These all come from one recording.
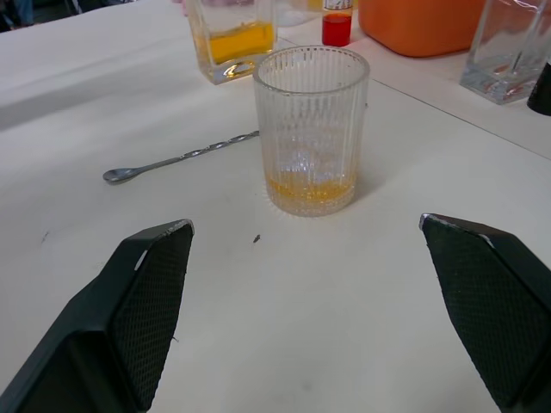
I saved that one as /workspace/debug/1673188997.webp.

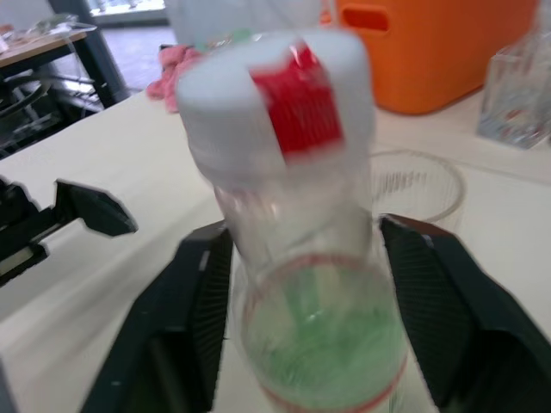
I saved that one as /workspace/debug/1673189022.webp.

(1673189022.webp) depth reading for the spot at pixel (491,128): 344 mm
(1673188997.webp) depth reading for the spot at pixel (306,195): 229 mm
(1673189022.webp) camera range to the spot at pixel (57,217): 216 mm
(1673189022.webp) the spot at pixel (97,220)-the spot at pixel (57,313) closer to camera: the spot at pixel (97,220)
